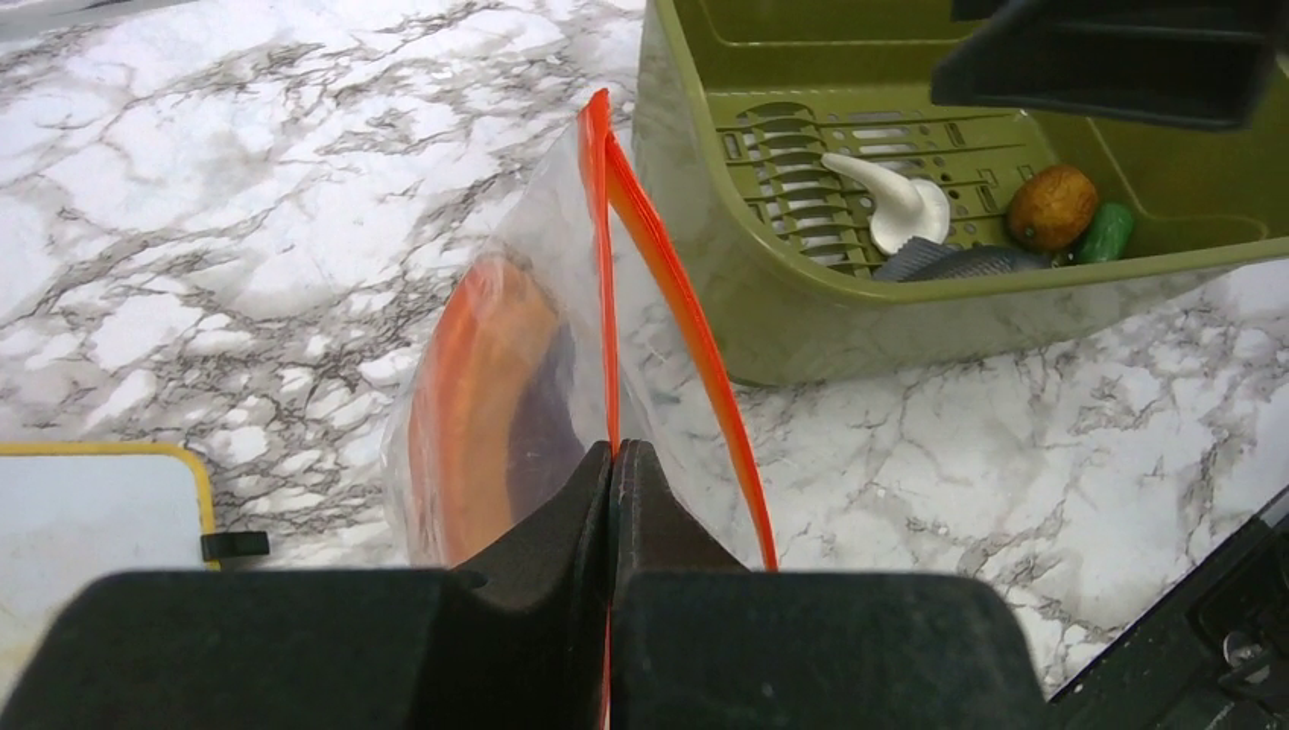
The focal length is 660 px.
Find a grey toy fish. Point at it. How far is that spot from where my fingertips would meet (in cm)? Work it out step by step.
Where the fingertips would meet: at (618, 455), depth ≈ 14.9 cm
Grey toy fish: at (924, 262), depth ≈ 43.6 cm
Ahead = object depth - fingertip depth = 43.6 - 14.9 = 28.7 cm
Right of the fingertips ≈ 18.9 cm
Down from the fingertips ≈ -9.2 cm
Total distance = sqrt(ahead^2 + right^2 + down^2) = sqrt(28.7^2 + 18.9^2 + (-9.2)^2) = 35.6 cm
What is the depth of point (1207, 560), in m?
0.45
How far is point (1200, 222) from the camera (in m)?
0.44
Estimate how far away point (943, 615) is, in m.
0.03
